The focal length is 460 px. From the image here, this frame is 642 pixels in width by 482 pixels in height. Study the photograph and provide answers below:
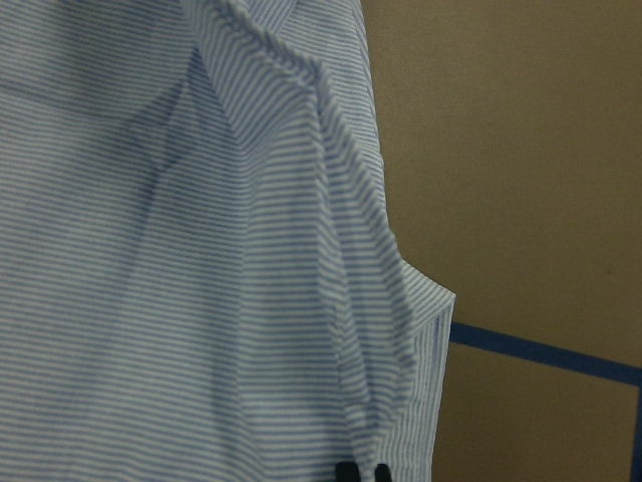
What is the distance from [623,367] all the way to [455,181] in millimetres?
136

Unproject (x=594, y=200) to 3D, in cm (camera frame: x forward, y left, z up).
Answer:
(25.8, -15.1, 2.2)

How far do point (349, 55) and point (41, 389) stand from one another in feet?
0.651

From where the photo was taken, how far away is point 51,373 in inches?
6.85

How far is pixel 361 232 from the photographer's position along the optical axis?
0.576 feet

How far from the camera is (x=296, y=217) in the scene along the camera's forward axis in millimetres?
177

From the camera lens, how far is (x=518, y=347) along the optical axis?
9.22 inches

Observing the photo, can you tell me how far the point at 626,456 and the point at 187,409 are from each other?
0.226 metres

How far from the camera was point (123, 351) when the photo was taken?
0.183 meters

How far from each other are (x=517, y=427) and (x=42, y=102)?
0.849 ft

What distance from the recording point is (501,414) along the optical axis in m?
0.227

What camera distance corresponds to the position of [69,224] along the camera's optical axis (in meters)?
0.184

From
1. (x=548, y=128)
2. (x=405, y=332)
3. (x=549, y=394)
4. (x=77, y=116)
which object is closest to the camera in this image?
(x=405, y=332)

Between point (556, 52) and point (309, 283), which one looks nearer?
point (309, 283)

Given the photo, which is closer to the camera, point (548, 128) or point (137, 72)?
point (137, 72)

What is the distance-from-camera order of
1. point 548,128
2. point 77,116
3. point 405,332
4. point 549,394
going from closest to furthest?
point 405,332, point 77,116, point 549,394, point 548,128

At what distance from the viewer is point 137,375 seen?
18.2cm

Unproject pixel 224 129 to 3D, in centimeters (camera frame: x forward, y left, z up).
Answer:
(20.3, 4.3, 4.8)

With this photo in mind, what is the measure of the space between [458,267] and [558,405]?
0.287 ft

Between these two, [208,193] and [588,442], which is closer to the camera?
[208,193]

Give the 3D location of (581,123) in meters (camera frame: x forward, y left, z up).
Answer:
(0.263, -0.147, 0.066)

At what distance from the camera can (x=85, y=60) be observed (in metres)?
0.190

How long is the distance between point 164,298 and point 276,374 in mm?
57
